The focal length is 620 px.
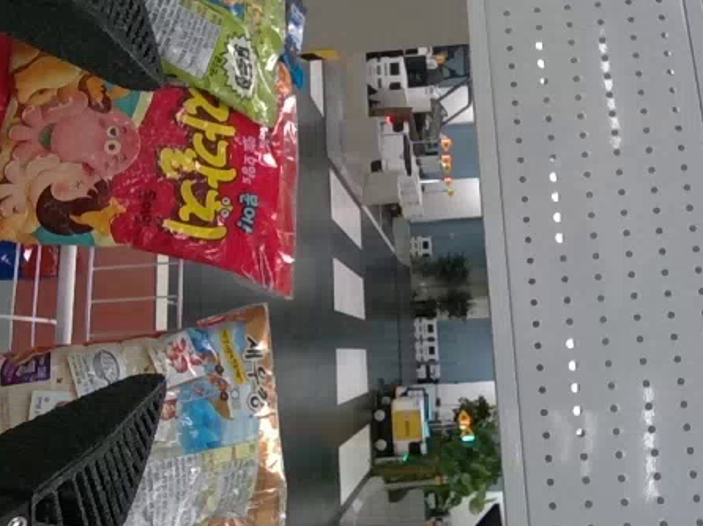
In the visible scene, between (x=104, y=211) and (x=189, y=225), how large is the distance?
0.054 metres

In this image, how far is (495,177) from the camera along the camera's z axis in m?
0.475

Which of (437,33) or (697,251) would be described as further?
(437,33)

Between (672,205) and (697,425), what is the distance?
0.161 m

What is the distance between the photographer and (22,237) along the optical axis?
40.9 centimetres

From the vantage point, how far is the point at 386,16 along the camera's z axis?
2241mm

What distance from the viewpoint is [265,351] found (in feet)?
1.552

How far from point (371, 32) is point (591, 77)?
2.024m

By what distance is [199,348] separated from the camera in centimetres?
44.8

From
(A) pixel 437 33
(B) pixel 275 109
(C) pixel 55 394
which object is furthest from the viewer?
(A) pixel 437 33

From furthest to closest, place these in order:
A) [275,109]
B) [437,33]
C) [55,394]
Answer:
[437,33] → [275,109] → [55,394]

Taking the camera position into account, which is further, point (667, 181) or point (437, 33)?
point (437, 33)

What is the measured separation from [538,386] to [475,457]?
22.390ft

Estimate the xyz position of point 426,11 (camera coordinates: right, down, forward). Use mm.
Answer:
(272, -919, 2201)

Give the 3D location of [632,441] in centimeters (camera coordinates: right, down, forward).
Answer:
(19.9, 12.7, 43.0)

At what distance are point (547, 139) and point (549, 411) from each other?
0.207 m

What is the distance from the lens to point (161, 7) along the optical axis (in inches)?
17.63

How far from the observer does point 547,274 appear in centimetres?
45.9

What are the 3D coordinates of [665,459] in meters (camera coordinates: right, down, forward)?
(0.220, 0.138, 0.424)

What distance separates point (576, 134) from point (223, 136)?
10.62 inches

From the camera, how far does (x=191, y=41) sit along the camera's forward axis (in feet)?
1.494

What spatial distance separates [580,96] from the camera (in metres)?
0.472
